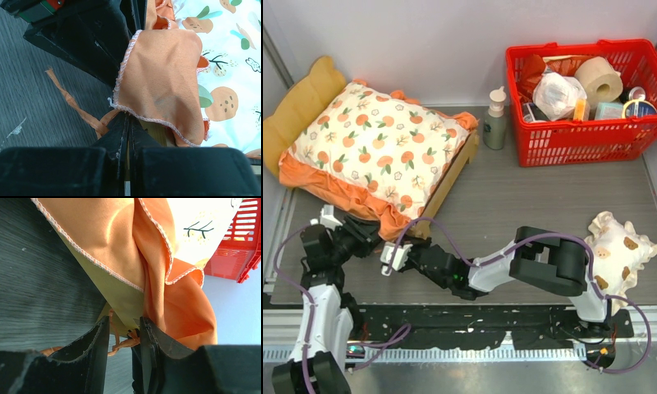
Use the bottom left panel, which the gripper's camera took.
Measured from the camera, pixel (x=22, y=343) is 6.1 inches away.
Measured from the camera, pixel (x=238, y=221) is 18.3 inches away.
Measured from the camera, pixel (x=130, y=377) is 15.4 inches away.
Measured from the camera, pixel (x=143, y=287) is 5.2 inches away.
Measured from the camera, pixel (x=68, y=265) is 7.5 inches away.
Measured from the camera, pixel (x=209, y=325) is 4.9 inches away.
